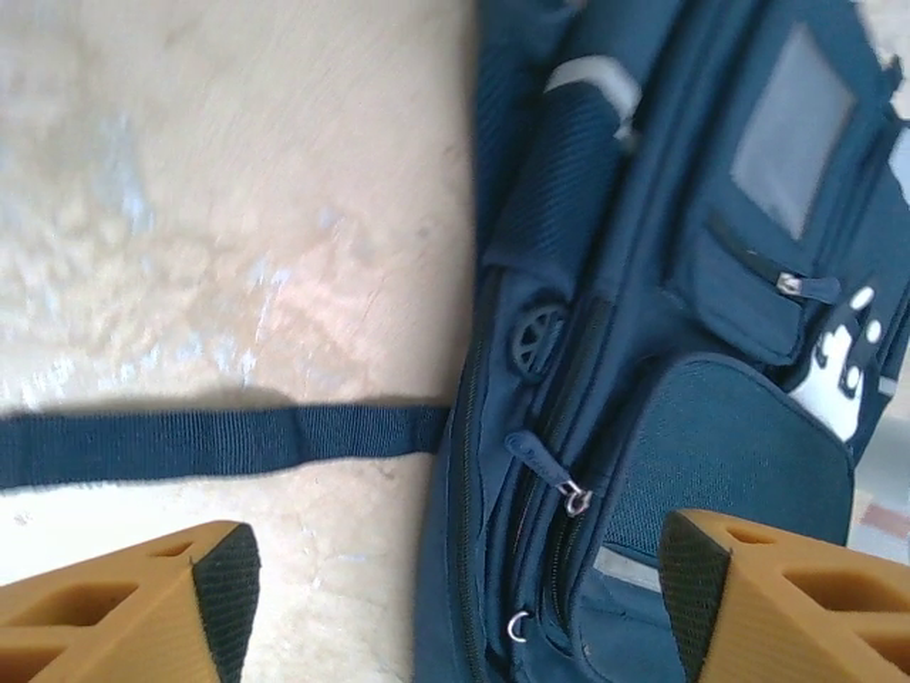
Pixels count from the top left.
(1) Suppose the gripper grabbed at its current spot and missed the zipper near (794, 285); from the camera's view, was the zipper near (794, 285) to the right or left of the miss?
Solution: Right
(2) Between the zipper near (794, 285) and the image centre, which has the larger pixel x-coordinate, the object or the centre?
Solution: The object
